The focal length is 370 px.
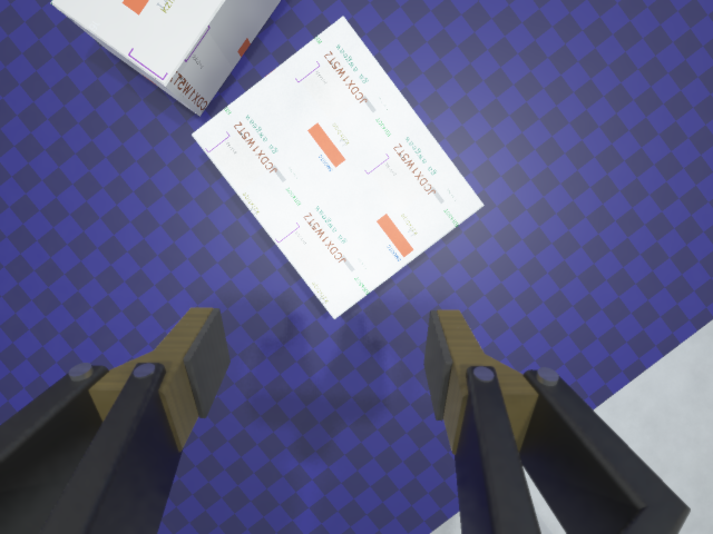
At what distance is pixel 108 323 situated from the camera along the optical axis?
22.6 cm

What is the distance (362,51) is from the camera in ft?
0.63

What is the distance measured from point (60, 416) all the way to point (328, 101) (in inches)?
6.65

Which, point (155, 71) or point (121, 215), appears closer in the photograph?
point (155, 71)

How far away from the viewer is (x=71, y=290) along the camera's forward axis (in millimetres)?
225

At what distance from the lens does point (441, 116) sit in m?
0.22

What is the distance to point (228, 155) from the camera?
193mm

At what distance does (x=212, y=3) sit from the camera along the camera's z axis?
0.584 ft

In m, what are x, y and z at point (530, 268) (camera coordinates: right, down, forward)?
(0.106, 0.001, 0.226)

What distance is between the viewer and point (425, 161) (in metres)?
0.19

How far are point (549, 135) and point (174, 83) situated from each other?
209 millimetres

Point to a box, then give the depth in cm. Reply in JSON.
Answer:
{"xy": [338, 168], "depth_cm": 19.3}

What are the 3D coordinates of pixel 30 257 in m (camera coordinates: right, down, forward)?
(-0.196, -0.006, 0.224)

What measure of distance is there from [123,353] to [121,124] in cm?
13.7

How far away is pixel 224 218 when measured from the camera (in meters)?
0.22

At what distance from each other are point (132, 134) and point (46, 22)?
0.08 m
